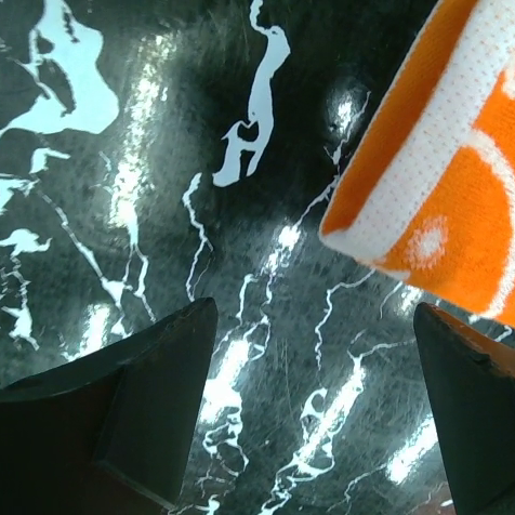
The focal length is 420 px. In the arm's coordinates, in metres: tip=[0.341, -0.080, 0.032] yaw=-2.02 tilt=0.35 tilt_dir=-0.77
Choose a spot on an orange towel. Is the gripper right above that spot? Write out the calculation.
Orange towel: at (500, 187)
Spot straight below the gripper: (309, 280)
Gap right in the picture: about 0.063 m
Gap up in the picture: about 0.042 m
Picture right, in the arm's axes = (cos(yaw), sin(yaw)) = (cos(-2.02), sin(-2.02)) = (-0.434, -0.901)
Picture up, in the arm's axes = (-sin(yaw), cos(yaw)) = (0.901, -0.434)
Move = gap right * picture right + gap up * picture up = 0.063 * (-0.434, -0.901) + 0.042 * (0.901, -0.434) = (0.010, -0.075) m
Goal = tip + move = (0.341, -0.080) + (0.010, -0.075) = (0.351, -0.155) m
Length of the move = sqrt(0.010^2 + (-0.075)^2) = 0.076 m
Lined up (within 0.02 m)? 0.076 >= 0.02, so no
